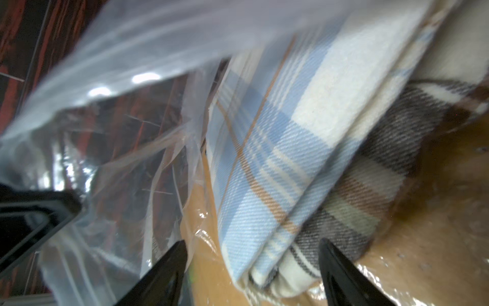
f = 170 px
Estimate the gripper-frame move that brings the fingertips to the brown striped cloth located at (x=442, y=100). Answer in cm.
Move the gripper 10.3 cm right, 7.0 cm up and 3.1 cm forward.
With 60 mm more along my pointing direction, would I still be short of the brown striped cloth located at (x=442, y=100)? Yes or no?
no
